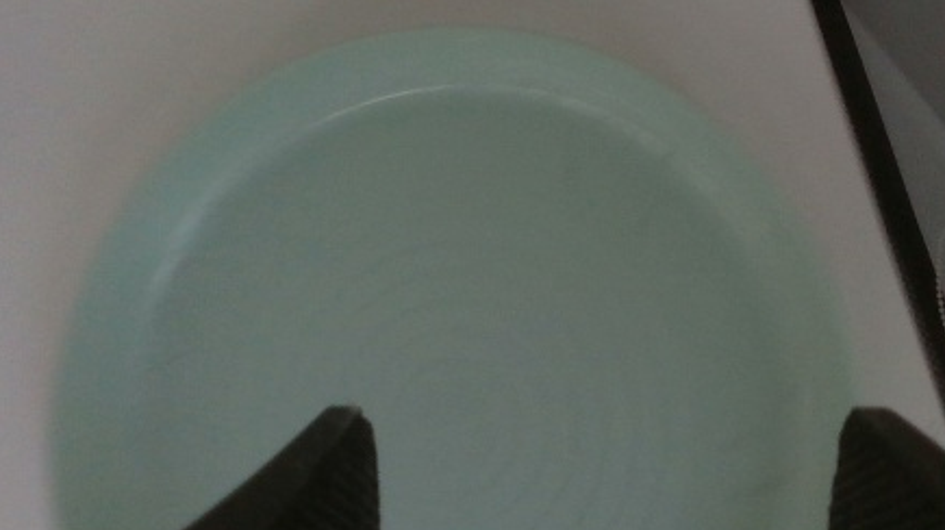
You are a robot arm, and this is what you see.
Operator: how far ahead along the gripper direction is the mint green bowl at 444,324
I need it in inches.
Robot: 4.4 in
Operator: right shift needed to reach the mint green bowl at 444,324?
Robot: nope
